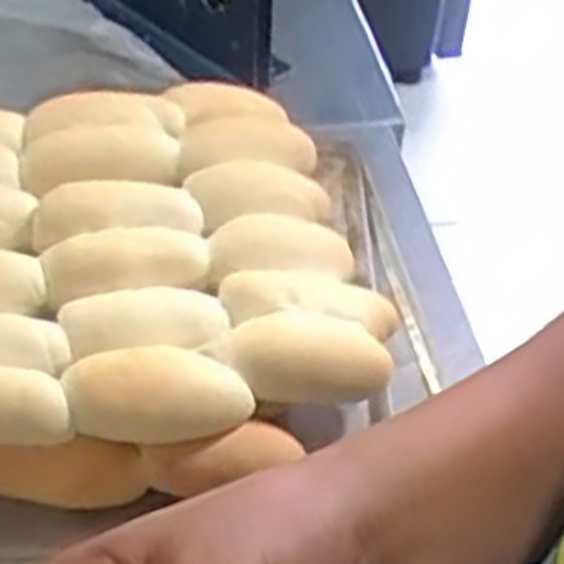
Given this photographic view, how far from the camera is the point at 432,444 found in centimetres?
32.7

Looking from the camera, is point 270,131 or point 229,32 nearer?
point 270,131

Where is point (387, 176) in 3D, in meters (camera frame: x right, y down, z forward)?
(0.072, -0.072, 0.758)

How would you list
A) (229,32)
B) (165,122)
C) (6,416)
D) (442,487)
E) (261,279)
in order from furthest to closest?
(229,32) > (165,122) > (261,279) > (6,416) > (442,487)

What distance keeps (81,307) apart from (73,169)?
10.2cm

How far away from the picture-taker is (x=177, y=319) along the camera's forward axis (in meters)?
0.556

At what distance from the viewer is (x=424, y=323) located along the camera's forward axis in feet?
2.131

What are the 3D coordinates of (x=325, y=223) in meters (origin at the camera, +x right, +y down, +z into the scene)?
(0.025, -0.033, 0.632)

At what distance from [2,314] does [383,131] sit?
0.349 meters

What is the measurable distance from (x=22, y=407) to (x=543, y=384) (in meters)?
0.266

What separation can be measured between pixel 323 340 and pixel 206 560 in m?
0.304

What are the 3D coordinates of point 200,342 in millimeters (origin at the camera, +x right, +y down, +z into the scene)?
(-41, 30, 551)

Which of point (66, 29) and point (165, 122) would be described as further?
point (66, 29)

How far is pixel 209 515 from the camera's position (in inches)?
11.29

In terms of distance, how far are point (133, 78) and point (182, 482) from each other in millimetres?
410

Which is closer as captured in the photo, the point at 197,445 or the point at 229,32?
the point at 197,445

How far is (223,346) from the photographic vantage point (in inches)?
21.67

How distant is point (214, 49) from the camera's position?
0.847 meters

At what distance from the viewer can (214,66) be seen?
2.755 ft

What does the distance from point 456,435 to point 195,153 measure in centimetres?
34.8

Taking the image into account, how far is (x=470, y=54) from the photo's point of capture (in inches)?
87.28

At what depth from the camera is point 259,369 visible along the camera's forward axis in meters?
0.555

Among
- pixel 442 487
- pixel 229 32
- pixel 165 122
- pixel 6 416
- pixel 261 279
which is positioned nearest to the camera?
pixel 442 487
